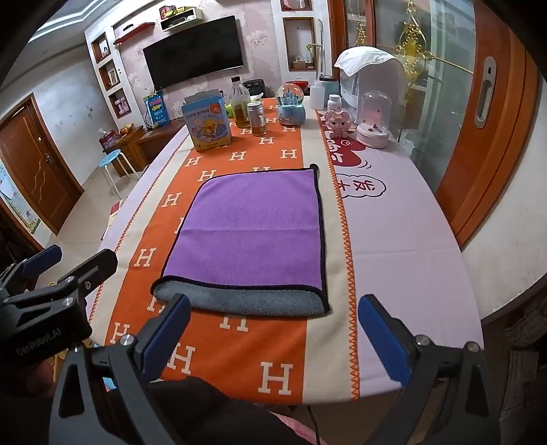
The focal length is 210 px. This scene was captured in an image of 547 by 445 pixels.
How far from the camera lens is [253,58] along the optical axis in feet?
5.26

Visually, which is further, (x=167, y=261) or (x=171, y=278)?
(x=167, y=261)

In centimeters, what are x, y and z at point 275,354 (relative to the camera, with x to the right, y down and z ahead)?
(0.2, 16.7, 26.1)

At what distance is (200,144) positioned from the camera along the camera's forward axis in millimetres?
622

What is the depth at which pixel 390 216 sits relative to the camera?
0.39 metres

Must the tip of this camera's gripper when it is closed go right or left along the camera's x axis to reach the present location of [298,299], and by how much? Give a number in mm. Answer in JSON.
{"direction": "right", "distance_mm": 35}

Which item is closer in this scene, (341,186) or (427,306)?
(427,306)

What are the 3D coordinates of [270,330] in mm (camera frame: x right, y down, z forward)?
(-6, 139, 284)

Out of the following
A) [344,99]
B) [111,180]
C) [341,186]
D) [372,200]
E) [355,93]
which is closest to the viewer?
[372,200]

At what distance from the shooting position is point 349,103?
24.07 inches

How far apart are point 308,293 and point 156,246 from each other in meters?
0.34

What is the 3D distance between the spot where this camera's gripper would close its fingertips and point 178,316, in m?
0.06

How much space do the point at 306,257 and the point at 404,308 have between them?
189 millimetres

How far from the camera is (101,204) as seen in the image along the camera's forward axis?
192.1 centimetres

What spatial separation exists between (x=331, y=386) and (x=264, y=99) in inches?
46.01

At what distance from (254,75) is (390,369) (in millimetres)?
2486

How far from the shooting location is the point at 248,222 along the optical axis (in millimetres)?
410

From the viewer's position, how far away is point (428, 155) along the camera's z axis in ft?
1.98

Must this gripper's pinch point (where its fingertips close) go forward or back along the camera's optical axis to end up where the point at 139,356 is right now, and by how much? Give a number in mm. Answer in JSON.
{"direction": "back", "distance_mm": 69}

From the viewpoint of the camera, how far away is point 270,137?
0.64m

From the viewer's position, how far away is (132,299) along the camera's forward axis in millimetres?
332

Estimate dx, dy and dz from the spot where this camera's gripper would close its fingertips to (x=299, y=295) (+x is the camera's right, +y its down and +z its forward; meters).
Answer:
(0.036, 0.052, 0.169)

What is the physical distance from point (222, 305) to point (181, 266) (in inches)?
4.89

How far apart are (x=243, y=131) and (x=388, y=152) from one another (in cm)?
50.0

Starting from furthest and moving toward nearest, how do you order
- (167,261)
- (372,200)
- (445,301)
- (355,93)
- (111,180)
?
(111,180) → (355,93) → (372,200) → (167,261) → (445,301)

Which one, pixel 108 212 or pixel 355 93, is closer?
pixel 355 93

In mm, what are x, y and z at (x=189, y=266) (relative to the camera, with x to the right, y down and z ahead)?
(-156, 57, 360)
